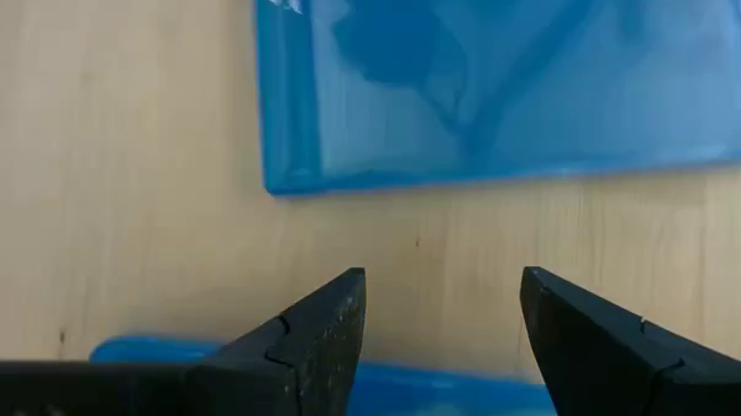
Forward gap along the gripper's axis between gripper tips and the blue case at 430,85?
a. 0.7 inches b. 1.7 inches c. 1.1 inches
b.
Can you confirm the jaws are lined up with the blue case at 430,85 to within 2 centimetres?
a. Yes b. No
b.
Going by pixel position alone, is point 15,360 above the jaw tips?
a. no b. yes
a.
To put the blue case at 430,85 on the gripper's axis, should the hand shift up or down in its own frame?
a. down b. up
b.
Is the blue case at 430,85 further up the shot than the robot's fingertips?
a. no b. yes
b.
